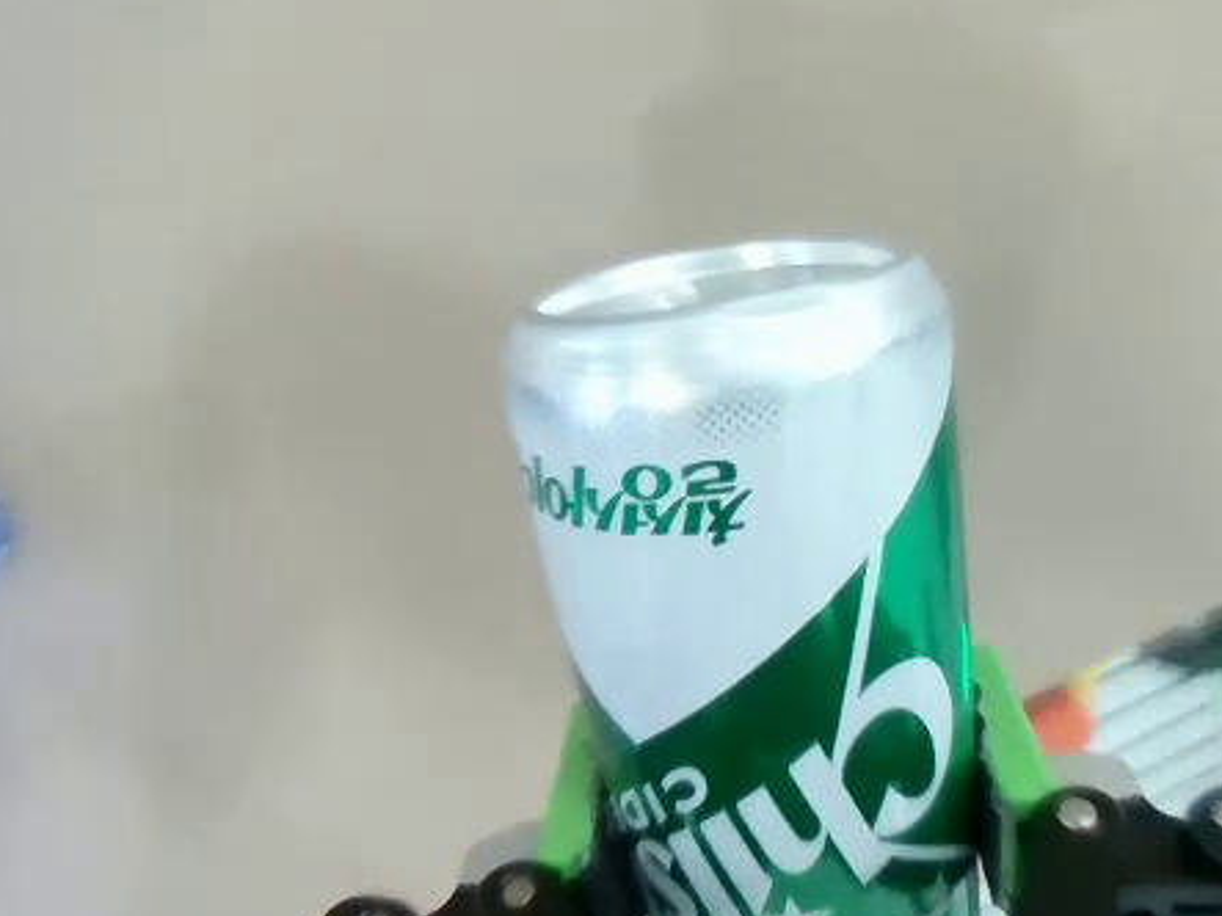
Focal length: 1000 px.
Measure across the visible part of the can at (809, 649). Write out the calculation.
Actual size ≈ 4.5 cm
Edges: (575, 665), (966, 639)
Size in pixels = √((966 - 575)² + (665 - 639)²) = 392 px
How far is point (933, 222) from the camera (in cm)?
27.9
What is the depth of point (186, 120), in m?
0.238
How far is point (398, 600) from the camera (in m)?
0.306
